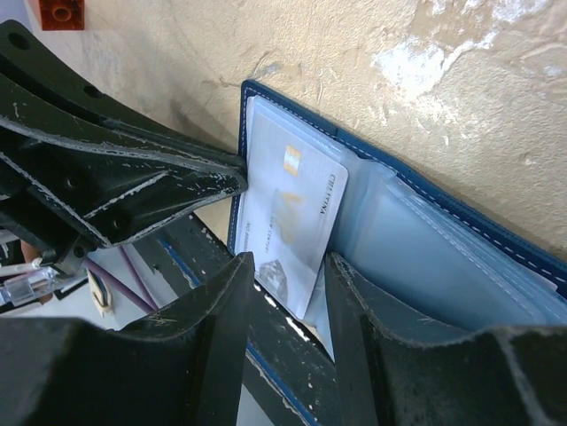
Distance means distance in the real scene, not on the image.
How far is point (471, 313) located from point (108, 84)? 0.324 m.
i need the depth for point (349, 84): 0.117 m.
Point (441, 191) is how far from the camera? 0.104 m.
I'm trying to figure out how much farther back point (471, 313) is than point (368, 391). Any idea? 0.037 m.
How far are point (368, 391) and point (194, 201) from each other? 0.131 m.
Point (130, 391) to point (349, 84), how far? 0.106 m.
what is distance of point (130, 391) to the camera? 0.047 m.
